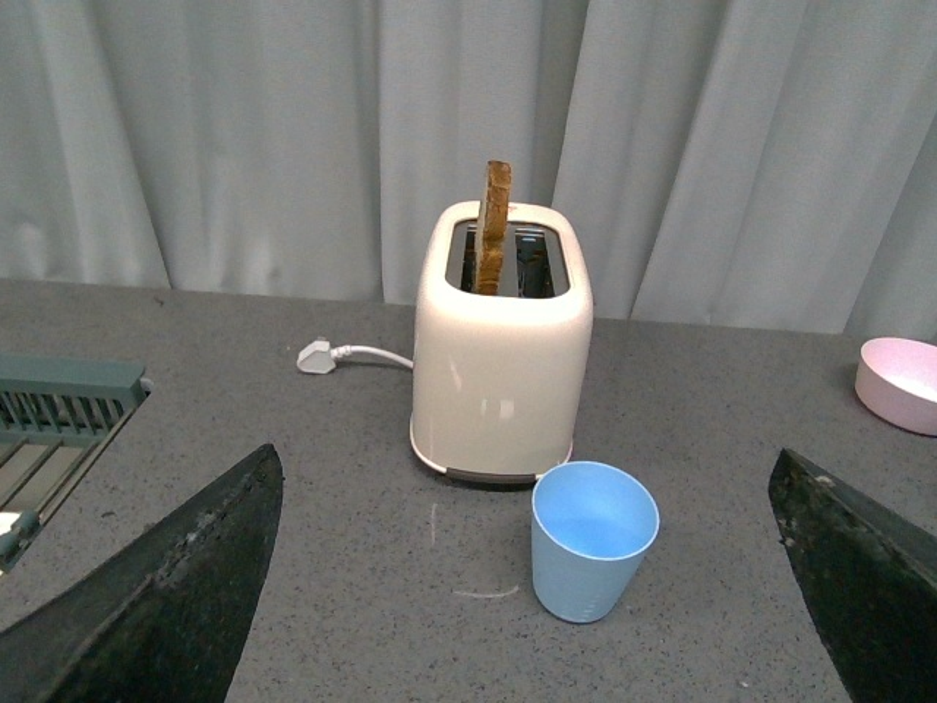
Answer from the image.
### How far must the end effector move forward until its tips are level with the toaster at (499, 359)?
27.1 centimetres

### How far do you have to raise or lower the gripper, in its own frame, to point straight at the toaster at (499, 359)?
13.5 centimetres down

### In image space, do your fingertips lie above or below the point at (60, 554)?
above

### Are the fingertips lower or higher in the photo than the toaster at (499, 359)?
lower

